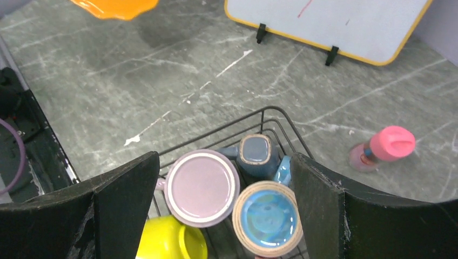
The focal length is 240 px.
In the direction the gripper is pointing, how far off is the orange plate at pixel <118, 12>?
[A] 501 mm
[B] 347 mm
B
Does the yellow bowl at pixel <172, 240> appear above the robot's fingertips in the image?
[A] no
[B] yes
A
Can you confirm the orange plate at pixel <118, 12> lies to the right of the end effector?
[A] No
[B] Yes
A
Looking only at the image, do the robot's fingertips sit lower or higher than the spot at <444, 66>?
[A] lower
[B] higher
A
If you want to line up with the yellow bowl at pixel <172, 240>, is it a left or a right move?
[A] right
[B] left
B
